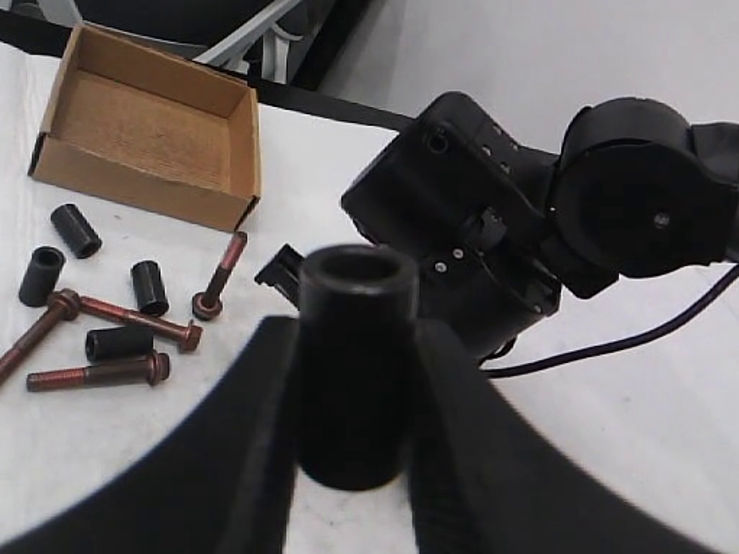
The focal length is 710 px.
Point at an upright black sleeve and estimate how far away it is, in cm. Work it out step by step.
Location: (356, 415)
Opposite edges: (349, 491), (361, 245)
Span in the image = √((361 - 349)² + (491 - 245)²) = 246 px
Actual span ≈ 3.7 cm
Depth = focal length × actual span / span in the image = 710 × 3.7 / 246 = 10.7 cm
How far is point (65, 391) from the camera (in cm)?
37.9
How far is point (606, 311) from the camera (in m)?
0.714
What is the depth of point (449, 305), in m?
0.331
